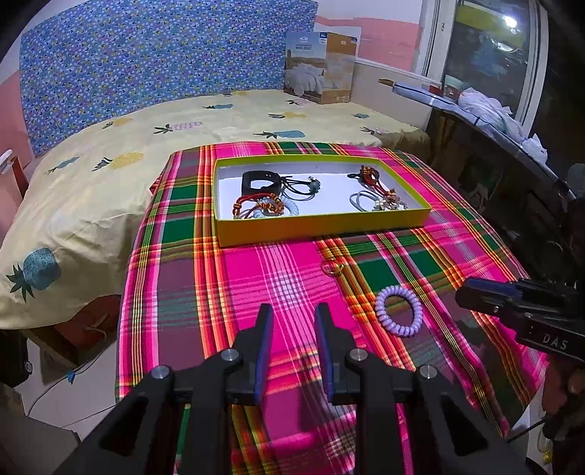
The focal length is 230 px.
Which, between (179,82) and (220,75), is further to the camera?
(220,75)

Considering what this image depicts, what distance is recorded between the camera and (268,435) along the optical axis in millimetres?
109

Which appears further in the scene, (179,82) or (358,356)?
(179,82)

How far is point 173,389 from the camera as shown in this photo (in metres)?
0.06

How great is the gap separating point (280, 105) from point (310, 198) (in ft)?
3.53

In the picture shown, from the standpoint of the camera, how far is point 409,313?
0.19m

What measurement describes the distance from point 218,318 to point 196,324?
1.9 cm

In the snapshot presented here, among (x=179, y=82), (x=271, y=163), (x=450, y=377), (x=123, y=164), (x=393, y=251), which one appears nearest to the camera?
(x=450, y=377)

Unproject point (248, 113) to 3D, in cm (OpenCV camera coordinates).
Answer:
(-20.0, -56.9, 94.1)

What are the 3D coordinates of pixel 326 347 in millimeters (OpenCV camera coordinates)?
(13, 43, 83)

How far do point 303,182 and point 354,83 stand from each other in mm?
1491

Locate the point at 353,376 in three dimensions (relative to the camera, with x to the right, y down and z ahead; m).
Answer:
(0.021, 0.047, 0.067)

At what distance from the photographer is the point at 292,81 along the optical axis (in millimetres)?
1386

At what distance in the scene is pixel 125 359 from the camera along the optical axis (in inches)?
4.99

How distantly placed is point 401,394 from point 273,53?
1787 millimetres

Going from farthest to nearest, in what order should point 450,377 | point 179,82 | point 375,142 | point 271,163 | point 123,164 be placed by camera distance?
point 179,82 → point 375,142 → point 123,164 → point 271,163 → point 450,377

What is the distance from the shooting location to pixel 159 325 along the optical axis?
156mm

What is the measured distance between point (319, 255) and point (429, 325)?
5.29 inches

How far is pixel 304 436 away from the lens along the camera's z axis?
11.0 centimetres

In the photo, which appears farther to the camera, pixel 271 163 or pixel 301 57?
pixel 301 57

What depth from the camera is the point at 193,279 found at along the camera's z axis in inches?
7.63

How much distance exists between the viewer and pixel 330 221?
0.794 ft

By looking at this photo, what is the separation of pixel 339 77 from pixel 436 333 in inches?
62.16
